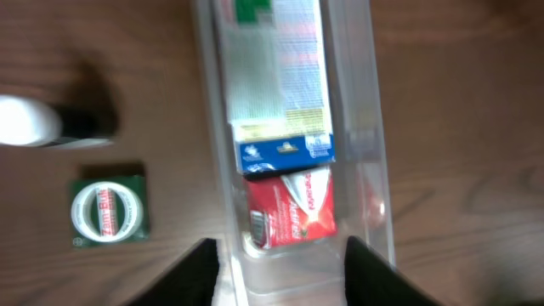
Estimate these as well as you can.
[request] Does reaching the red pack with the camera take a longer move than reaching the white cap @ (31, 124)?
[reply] yes
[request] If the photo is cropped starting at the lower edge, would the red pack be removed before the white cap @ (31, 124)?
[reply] yes
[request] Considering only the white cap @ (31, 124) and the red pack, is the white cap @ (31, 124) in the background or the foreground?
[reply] the foreground
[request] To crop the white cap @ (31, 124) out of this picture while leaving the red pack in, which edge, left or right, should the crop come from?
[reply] left
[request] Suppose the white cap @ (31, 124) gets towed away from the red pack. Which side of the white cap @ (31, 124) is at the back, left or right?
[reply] right
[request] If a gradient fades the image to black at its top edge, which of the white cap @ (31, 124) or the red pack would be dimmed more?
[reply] the white cap
